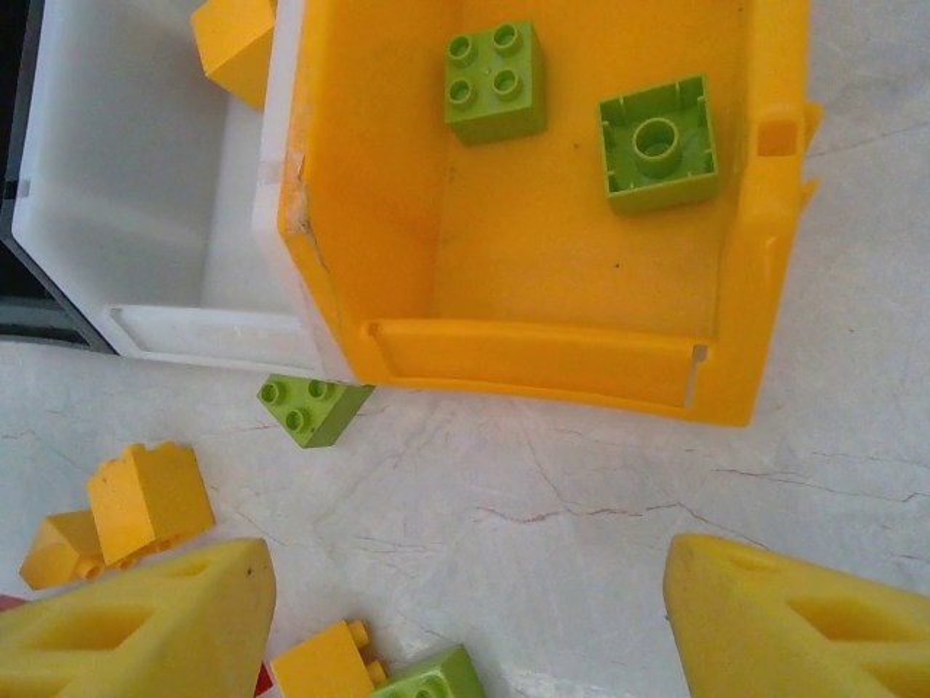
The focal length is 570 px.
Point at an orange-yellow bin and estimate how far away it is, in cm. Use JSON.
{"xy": [462, 268], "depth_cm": 21.2}
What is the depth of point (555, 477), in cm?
19.7
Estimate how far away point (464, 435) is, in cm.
21.2
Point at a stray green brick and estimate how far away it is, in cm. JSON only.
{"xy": [314, 410], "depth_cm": 21.6}
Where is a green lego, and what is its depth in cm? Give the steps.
Position in the image: (657, 131)
Opposite edges: (649, 90), (666, 205)
Apparent size = √((666 - 649)² + (205 - 90)²) = 116 px
Physical size ≈ 3.4 cm
Depth = focal length × physical size / apparent size = 570 × 3.4 / 116 = 16.7 cm
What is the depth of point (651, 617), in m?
0.18
